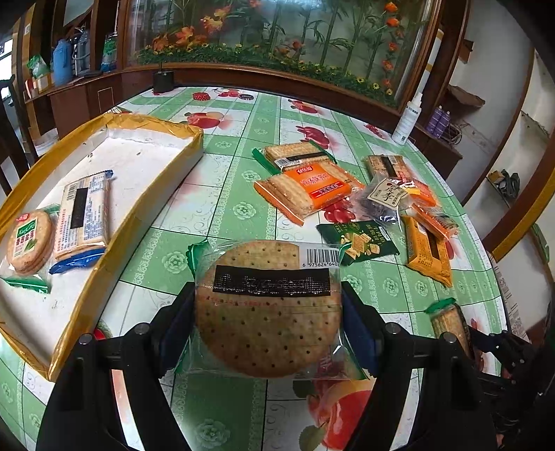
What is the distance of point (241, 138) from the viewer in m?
0.306

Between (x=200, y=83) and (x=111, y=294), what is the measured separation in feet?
4.055

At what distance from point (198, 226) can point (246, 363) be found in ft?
0.438

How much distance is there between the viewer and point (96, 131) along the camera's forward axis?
0.684 feet

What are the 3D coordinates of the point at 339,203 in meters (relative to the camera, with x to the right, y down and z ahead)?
(0.076, -0.027, 0.255)

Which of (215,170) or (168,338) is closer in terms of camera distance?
(168,338)

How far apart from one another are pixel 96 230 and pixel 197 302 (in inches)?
4.65

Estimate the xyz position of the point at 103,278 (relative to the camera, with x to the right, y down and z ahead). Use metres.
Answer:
(-0.117, 0.035, 0.107)

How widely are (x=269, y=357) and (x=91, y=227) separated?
16.8cm

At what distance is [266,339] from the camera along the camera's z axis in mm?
87

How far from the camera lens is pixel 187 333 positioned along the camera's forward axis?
8.4 cm

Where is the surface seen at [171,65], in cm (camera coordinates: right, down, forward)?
(-57.5, -89.7, 84.1)

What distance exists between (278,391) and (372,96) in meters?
1.451

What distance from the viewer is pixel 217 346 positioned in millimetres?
85

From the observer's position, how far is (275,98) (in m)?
0.495

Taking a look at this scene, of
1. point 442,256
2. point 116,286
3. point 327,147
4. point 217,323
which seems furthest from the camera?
point 327,147

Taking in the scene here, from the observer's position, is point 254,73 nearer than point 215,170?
No

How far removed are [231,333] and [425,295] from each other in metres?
0.217

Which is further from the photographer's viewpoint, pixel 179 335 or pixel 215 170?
pixel 215 170

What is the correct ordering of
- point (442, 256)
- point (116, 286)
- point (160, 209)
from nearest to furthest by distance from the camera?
1. point (116, 286)
2. point (160, 209)
3. point (442, 256)

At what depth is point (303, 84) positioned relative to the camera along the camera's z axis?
3.332ft

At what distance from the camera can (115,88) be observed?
2.734ft

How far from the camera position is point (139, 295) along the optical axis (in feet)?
0.427
